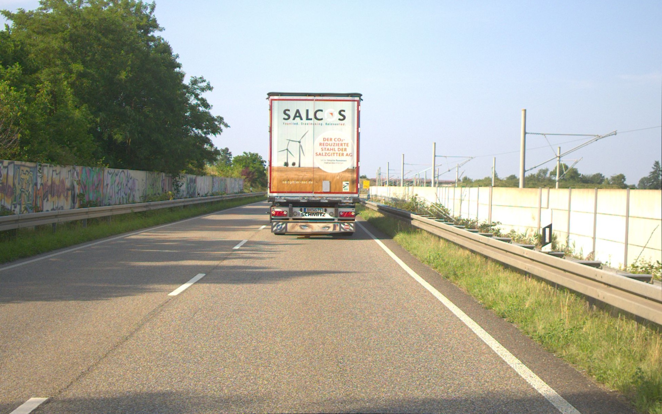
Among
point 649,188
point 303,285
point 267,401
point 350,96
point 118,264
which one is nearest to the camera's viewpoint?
point 267,401

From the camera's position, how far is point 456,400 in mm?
8558

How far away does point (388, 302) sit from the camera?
1543cm

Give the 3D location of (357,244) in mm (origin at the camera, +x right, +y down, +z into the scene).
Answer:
(714, 1039, 29604)

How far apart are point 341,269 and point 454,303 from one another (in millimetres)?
6289

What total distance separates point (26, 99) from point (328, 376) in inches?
1132

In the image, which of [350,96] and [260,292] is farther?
[350,96]

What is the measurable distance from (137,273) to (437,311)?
7.41 metres

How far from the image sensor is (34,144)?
36777 mm

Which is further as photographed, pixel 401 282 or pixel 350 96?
pixel 350 96

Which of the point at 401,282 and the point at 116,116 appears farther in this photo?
the point at 116,116

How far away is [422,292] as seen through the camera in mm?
17079

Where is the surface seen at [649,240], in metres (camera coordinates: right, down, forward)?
(11.40, 1.33, 42.02)

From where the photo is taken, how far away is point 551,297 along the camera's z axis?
1469cm

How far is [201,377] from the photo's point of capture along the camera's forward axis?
372 inches

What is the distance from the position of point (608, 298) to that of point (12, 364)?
5.58 metres

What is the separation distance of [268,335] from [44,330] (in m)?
2.36

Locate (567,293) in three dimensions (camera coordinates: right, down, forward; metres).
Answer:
(3.05, 1.15, 15.10)

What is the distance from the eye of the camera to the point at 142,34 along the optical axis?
60037mm

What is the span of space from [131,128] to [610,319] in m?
48.7

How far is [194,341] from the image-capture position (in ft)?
38.0

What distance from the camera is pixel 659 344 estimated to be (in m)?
10.9

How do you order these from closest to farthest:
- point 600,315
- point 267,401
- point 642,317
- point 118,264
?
point 267,401 < point 642,317 < point 600,315 < point 118,264
